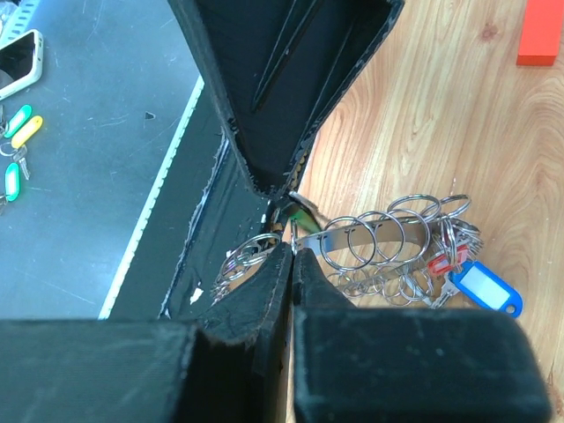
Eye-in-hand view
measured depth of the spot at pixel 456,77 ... 287mm
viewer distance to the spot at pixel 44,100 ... 490mm
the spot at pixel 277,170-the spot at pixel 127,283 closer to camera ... the spot at pixel 277,170
